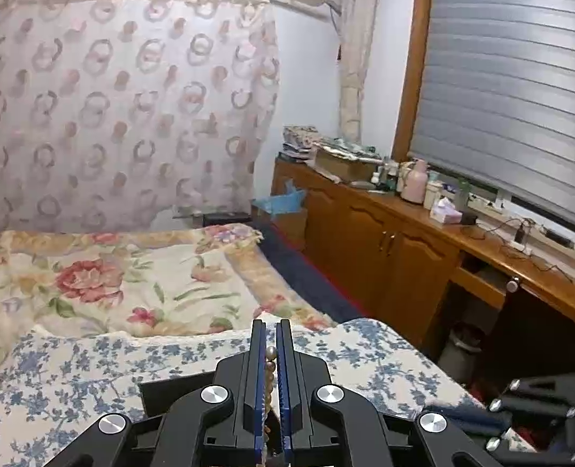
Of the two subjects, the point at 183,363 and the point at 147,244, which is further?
the point at 147,244

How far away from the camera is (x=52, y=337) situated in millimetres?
630

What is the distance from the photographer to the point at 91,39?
1412 mm

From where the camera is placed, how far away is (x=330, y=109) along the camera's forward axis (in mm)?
2466

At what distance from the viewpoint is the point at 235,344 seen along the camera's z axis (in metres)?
0.812

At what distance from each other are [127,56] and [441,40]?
1916 mm

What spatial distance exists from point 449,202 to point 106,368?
1.573 m

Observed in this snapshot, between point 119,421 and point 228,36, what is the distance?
2.253 meters

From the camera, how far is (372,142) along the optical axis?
216.6 cm

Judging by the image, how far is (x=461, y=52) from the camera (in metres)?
1.558

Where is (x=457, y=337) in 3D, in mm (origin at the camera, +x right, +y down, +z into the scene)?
(886, 527, 1479)

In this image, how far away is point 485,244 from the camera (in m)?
1.291

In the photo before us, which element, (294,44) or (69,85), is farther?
(294,44)

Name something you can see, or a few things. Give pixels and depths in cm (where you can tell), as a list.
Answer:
- beige bead necklace [269, 387]
- rose quilt [122, 280]: 103.6 cm

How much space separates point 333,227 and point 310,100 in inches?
41.87

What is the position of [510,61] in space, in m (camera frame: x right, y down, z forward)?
(1.227, -0.954, 1.313)

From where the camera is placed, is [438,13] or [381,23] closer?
[438,13]

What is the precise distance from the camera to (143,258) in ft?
3.937
